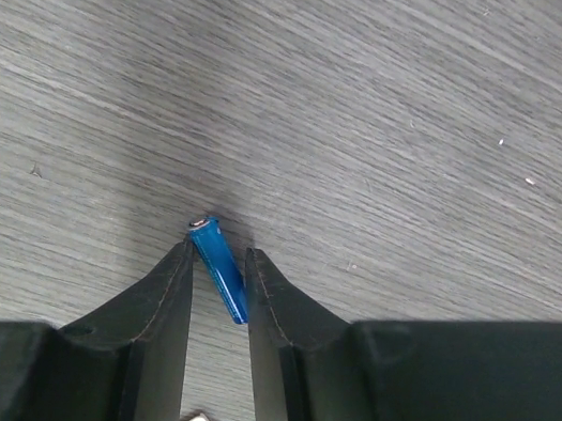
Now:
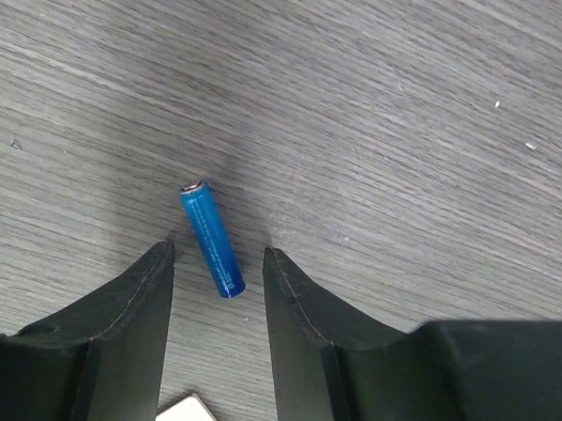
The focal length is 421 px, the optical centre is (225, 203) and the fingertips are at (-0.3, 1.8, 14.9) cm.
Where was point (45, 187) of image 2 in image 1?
[63, 214]
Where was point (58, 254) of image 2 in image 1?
[73, 279]
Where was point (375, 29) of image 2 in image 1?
[390, 69]
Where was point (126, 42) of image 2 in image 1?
[150, 75]
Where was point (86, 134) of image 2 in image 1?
[106, 163]
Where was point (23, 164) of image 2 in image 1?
[42, 191]
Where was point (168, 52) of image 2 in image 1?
[190, 86]
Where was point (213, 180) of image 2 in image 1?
[228, 209]
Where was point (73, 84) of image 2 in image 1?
[95, 115]
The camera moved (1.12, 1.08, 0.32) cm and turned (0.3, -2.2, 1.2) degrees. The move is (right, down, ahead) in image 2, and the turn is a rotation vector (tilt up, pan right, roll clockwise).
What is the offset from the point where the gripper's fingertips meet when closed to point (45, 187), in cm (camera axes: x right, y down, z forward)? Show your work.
In image 1: (63, 214)
Lens distortion: small
Corrected for the turn = (63, 214) rotated by (-0.3, 2.2, -1.2) degrees = (82, 219)
Disparity in x = 82 - 45 = 37 px
Pixels from centre = 82 - 225 = -143 px
Depth = (focal length * move right - pixels from centre * move ahead) / disparity = (421 * 1.12 - (-143) * 0.32) / 37 = (471.52 - (-45.76)) / 37 = 517.28 / 37 = 14.0 cm
Right of the camera = (x - centre x) * depth / focal length = (45 - 225) * 14.0 / 421 = -6.0 cm
Down from the camera = (y - centre y) * depth / focal length = (187 - 203) * 14.0 / 421 = -0.5 cm
Offset = (right, down, depth) - fingertips = (-6.0, -0.5, 14.0) - (-0.3, 1.8, 14.9) = (-5.7, -2.3, -0.9) cm
Between the fingers? no
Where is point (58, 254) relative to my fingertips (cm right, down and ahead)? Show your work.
In image 1: (73, 279)
Lens distortion: small
Corrected for the turn = (73, 279) rotated by (-0.3, 2.2, -1.2) degrees = (93, 283)
Disparity in x = 93 - 58 = 35 px
Pixels from centre = 93 - 225 = -132 px
Depth = (focal length * move right - pixels from centre * move ahead) / disparity = (421 * 1.12 - (-132) * 0.32) / 35 = (471.52 - (-42.24)) / 35 = 513.76 / 35 = 14.7 cm
Right of the camera = (x - centre x) * depth / focal length = (58 - 225) * 14.7 / 421 = -5.8 cm
Down from the camera = (y - centre y) * depth / focal length = (254 - 203) * 14.7 / 421 = 1.8 cm
Offset = (right, down, depth) - fingertips = (-5.8, 1.8, 14.7) - (-0.3, 1.8, 14.9) = (-5.5, 0.0, -0.2) cm
Between the fingers? no
